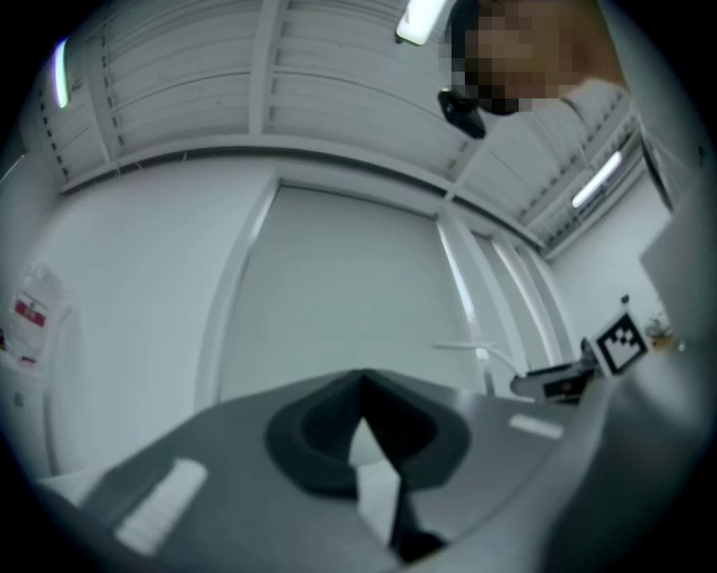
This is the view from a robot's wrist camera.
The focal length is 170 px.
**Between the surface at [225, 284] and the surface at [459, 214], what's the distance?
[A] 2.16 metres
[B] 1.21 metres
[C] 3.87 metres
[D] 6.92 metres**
A

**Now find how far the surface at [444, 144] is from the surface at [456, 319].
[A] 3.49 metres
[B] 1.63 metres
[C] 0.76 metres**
B

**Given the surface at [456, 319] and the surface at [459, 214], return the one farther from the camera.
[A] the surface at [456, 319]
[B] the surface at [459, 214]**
B

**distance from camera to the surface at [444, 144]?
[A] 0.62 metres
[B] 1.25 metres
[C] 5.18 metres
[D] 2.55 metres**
B

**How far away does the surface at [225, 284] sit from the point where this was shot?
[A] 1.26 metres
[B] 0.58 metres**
B

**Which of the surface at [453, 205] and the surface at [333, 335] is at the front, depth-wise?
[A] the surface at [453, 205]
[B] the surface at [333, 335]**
B

